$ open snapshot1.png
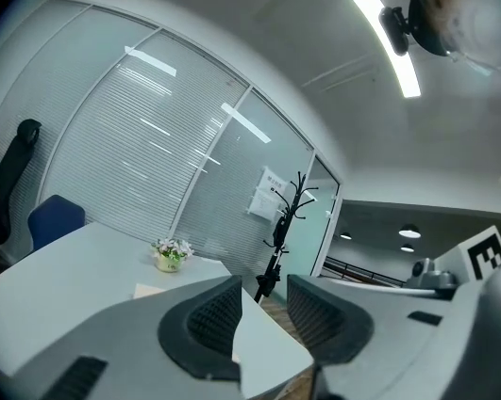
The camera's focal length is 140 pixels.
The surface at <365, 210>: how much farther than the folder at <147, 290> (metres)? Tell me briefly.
4.0 m.
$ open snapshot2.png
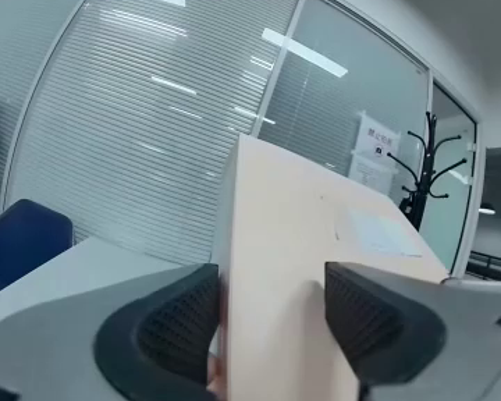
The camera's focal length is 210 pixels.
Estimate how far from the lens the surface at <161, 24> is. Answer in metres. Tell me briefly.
Approximately 0.7 m.
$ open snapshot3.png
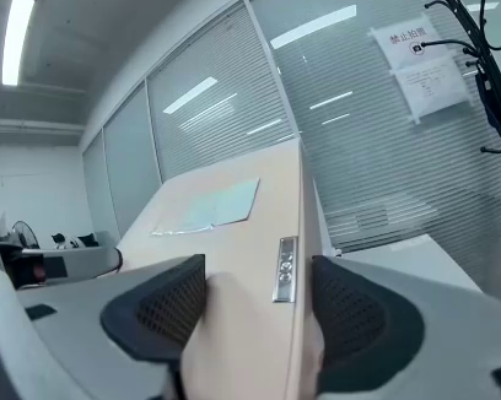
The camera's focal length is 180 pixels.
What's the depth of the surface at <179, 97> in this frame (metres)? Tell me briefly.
1.1 m.
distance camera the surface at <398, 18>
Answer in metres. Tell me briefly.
0.4 m or so.
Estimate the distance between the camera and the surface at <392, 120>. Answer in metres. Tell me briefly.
0.6 m or so.
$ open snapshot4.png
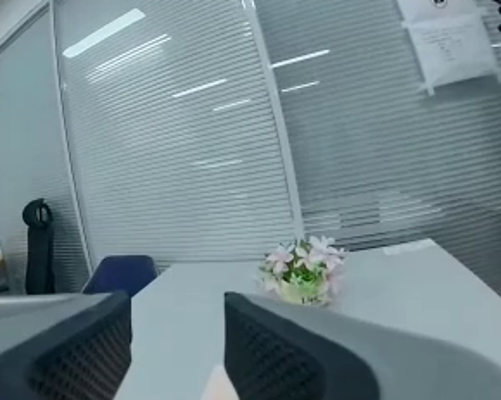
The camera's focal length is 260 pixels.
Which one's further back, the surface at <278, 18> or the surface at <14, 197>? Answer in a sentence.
It's the surface at <14, 197>.
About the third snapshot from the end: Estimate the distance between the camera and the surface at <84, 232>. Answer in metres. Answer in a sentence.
The surface at <84, 232> sits about 0.8 m away.
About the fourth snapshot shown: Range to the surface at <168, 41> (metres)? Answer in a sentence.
It's 0.9 m away.
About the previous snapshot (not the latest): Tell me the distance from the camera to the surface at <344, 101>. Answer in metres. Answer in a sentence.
Its depth is about 0.7 m.
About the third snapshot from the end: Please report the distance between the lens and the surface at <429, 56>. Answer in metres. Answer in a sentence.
I'd estimate 1.0 m.
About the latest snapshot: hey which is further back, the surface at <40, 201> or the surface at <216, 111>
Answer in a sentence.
The surface at <40, 201>, it's more distant.
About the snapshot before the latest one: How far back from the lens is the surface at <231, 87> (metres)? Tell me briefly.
0.9 m.
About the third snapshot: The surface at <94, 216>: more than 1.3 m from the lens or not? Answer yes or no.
Yes.
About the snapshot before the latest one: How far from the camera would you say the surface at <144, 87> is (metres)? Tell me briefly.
1.3 m, roughly.
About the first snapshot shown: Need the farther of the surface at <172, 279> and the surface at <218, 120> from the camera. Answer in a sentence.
The surface at <218, 120> is more distant.
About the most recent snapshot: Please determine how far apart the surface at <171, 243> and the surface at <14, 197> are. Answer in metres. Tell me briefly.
Roughly 1.2 m in a straight line.
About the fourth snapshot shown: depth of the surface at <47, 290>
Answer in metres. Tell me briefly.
Roughly 1.0 m from the viewpoint.
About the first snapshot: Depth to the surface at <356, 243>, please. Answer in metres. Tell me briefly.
Estimated at 5.1 m.
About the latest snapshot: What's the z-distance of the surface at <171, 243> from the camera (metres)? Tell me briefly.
Approximately 1.1 m.
